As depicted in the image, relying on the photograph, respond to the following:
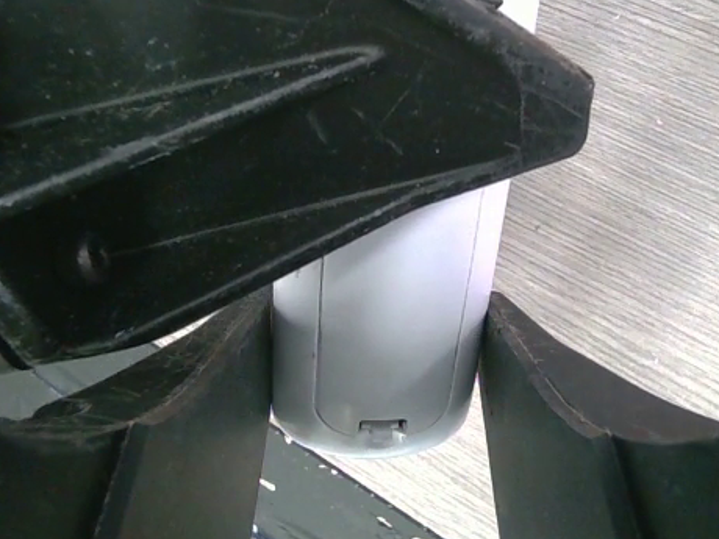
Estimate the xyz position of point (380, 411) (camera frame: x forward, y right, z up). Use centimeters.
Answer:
(12.1, 0.4, -2.7)

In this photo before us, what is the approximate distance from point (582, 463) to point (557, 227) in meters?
0.233

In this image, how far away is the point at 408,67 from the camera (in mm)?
77

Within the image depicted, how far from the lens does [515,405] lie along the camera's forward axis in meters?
0.107

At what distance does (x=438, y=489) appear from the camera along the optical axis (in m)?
0.319

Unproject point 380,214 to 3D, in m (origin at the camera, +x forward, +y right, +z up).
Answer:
(0.085, 0.003, 0.008)

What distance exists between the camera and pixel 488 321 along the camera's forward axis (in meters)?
0.130

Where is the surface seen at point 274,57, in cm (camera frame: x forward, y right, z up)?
(7.5, -1.1, 2.7)

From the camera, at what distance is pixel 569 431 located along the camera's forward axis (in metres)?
0.075

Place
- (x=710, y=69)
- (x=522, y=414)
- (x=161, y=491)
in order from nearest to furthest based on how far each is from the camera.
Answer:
(x=161, y=491) < (x=522, y=414) < (x=710, y=69)

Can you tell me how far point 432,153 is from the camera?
8.3 centimetres

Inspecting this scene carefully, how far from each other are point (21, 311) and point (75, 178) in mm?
17

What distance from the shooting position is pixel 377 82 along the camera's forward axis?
0.077 meters

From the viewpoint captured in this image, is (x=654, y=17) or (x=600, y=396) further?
(x=654, y=17)

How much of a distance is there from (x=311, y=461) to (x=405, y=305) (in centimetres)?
25.1

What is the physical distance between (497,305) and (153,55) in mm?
85

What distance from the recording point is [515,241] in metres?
0.296

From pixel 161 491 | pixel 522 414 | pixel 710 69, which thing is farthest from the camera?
pixel 710 69

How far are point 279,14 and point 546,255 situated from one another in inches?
9.54

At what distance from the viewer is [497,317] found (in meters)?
0.123

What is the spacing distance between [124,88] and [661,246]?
262 millimetres

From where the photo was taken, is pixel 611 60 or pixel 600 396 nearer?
pixel 600 396

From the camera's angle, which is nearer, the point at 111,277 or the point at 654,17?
the point at 111,277
